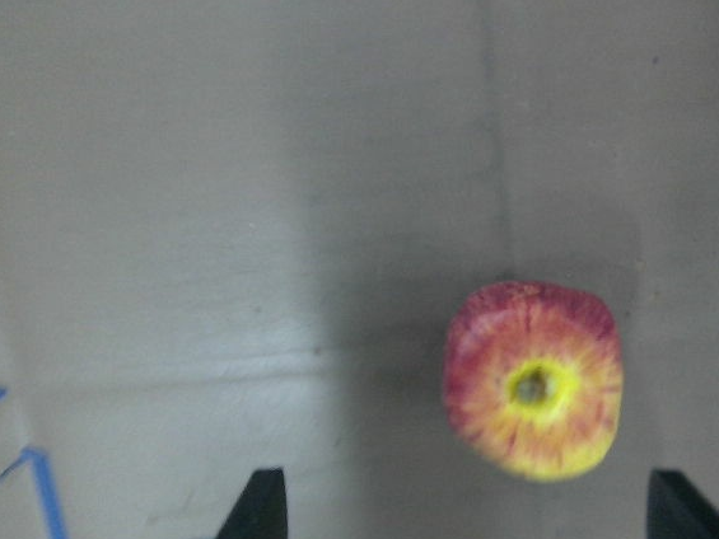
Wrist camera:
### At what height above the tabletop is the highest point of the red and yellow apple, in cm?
6.7 cm

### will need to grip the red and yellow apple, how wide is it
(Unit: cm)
4.8 cm

